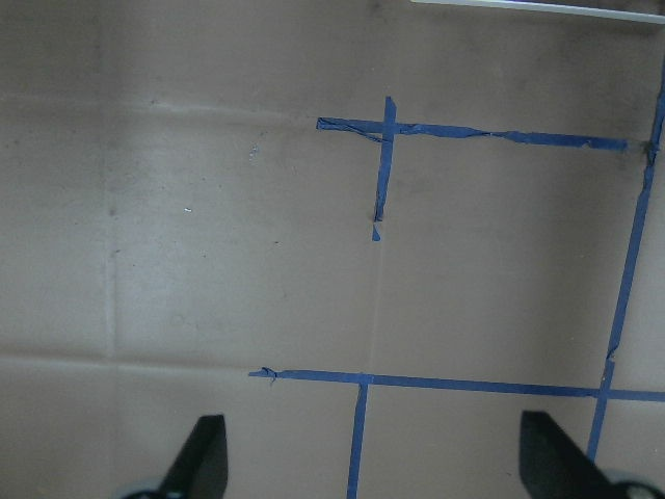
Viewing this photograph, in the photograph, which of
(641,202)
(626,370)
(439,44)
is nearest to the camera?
(439,44)

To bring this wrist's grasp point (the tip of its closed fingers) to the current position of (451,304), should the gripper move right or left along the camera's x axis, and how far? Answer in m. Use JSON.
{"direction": "right", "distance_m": 0.100}

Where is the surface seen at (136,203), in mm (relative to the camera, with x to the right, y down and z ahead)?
(-180, -42, 440)

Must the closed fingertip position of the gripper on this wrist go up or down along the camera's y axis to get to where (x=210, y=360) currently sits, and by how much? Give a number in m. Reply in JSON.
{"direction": "down", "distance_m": 0.050}

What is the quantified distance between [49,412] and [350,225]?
356mm

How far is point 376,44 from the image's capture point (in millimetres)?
414

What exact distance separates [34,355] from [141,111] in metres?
0.26

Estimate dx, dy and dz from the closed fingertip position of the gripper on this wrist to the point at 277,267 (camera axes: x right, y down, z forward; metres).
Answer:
(-0.065, -0.041, 0.294)

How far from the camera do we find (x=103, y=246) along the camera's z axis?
448 millimetres

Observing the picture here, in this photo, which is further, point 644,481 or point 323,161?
point 644,481

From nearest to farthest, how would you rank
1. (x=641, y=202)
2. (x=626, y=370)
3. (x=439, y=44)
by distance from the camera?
(x=439, y=44)
(x=641, y=202)
(x=626, y=370)

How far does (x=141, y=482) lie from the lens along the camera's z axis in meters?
0.50

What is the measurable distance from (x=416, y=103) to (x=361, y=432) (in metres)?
0.32

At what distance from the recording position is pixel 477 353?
47.2 cm

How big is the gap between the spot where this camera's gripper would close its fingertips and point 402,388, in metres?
0.33

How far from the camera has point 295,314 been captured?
463mm

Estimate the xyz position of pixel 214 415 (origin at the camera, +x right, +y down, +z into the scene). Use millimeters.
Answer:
(-120, 166, 485)

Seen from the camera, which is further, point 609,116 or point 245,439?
point 245,439

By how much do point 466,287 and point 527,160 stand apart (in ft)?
0.42

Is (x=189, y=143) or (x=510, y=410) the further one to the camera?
(x=510, y=410)

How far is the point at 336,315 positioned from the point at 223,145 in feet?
0.62

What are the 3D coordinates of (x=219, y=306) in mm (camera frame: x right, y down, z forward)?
(-110, 54, 461)

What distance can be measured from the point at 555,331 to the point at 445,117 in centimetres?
23.1

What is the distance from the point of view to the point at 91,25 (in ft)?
1.34

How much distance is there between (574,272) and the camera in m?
0.46

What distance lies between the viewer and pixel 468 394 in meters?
0.48

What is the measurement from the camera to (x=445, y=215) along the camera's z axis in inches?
17.51
